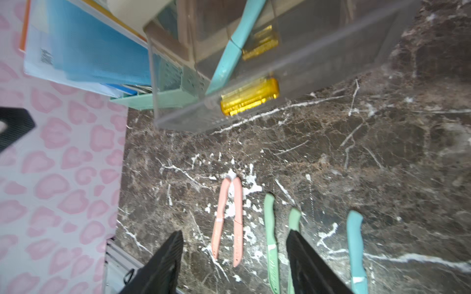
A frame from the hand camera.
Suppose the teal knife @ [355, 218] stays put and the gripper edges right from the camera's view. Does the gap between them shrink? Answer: Yes
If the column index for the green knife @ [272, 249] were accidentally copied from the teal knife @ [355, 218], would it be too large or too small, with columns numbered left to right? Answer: Too large
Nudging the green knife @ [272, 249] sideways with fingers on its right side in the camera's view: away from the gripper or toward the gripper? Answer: Toward the gripper
